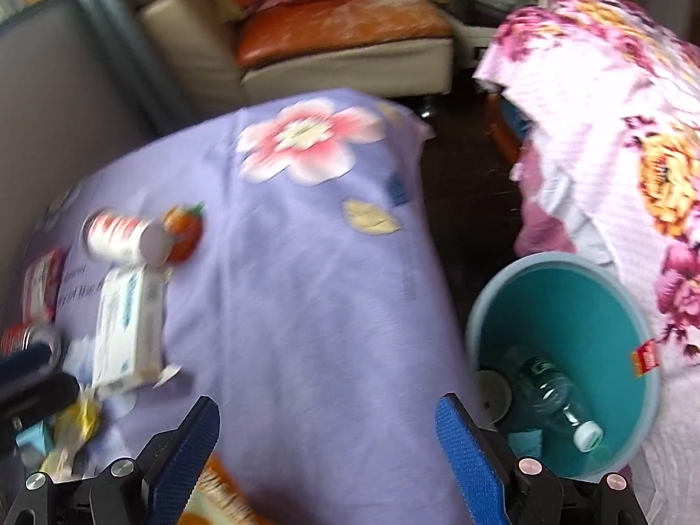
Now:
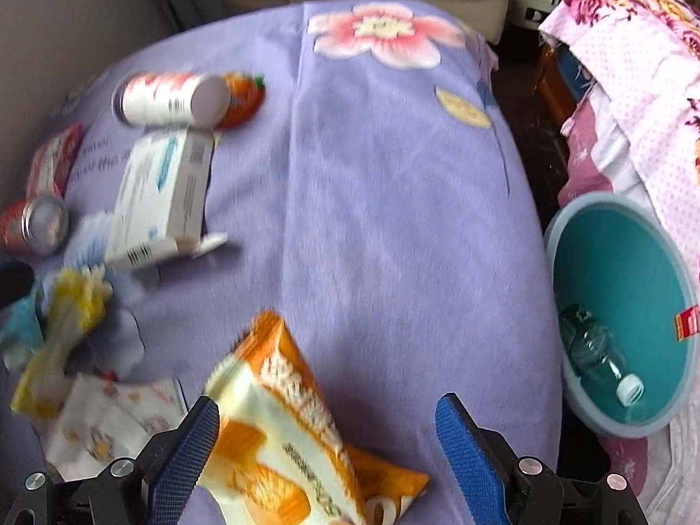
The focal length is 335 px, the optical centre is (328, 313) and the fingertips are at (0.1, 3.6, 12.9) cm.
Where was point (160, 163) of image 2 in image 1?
[125, 302]
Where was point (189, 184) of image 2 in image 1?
[148, 322]
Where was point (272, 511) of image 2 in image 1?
out of view
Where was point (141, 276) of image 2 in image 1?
[121, 398]
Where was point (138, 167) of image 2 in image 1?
[109, 304]
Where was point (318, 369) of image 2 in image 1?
[246, 475]
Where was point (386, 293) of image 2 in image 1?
[299, 410]
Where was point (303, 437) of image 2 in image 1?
out of view
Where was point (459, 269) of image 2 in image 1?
[361, 380]
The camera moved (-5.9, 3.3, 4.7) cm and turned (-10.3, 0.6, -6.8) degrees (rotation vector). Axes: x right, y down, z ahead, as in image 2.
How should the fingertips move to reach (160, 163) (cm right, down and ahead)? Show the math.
Match in image 1: (125, 302)
Lens distortion: too large to triangulate
Depth by eye ≈ 21.4 cm
Right of the camera ≈ -12.8 cm
Down from the camera ≈ -11.5 cm
Offset = (right, down, depth) − fingertips = (-12.8, -11.5, 21.4) − (0.1, 3.6, 12.9) = (-12.9, -15.1, 8.5) cm
Would the fingertips close on that exact spot? no
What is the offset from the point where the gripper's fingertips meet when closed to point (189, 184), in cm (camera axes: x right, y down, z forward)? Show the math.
Match in image 1: (148, 322)
Lens distortion: too large to triangulate
Depth by eye ≈ 21.1 cm
Right of the camera ≈ -9.9 cm
Down from the camera ≈ -9.2 cm
Offset = (right, down, depth) − fingertips = (-9.9, -9.2, 21.1) − (0.1, 3.6, 12.9) = (-10.0, -12.8, 8.2) cm
Would the fingertips close on that exact spot? no
